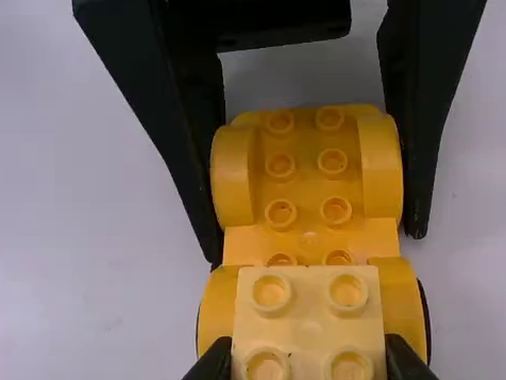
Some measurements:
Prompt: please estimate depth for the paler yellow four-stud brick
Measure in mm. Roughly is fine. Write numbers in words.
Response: eighty-six millimetres

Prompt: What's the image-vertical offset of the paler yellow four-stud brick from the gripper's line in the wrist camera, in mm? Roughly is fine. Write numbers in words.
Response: up by seven millimetres

